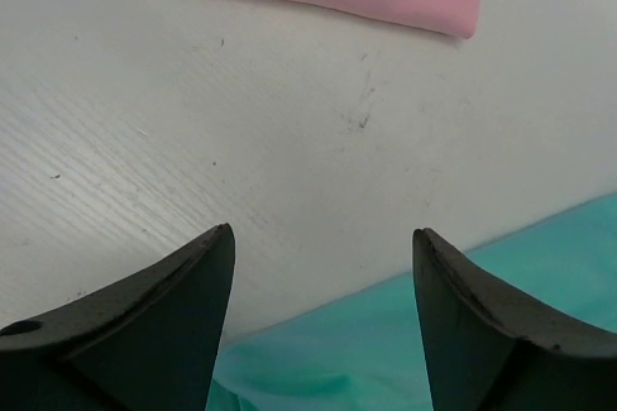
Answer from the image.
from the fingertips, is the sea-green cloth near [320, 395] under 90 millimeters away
no

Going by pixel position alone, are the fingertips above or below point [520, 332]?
above

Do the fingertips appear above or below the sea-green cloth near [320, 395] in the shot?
above

